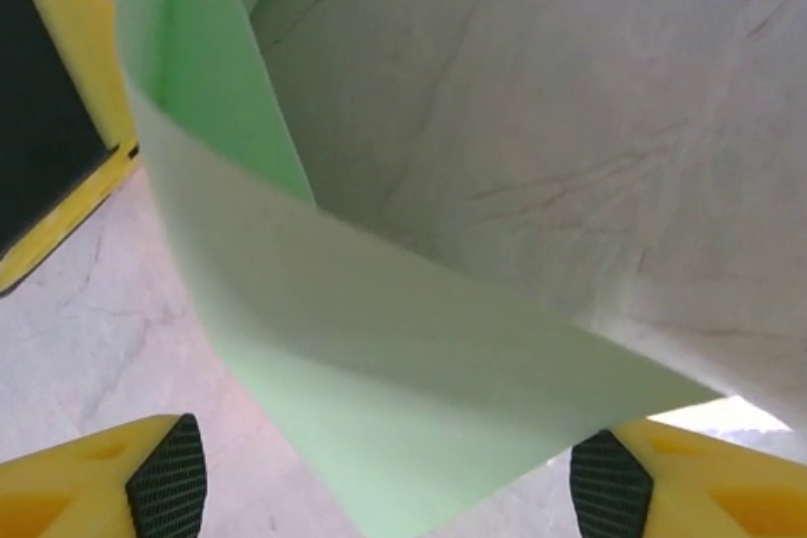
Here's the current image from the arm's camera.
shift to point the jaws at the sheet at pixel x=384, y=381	0.000 metres left, then 0.008 metres up.
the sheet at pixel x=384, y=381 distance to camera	0.093 metres.
